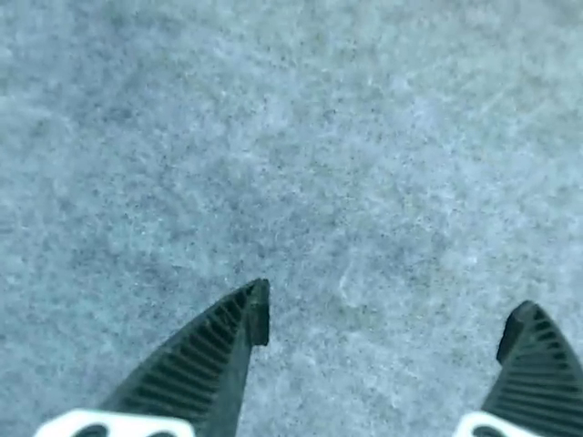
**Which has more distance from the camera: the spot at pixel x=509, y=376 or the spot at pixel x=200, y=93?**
Farther: the spot at pixel x=200, y=93

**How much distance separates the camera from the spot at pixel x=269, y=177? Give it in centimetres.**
Close to 15.0 centimeters.

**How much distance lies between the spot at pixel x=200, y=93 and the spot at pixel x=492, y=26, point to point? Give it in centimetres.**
That's roughly 11.8 centimeters.

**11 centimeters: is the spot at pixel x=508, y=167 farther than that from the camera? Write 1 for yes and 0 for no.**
1

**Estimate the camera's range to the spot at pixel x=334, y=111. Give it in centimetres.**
Looks like 15.5 centimeters.

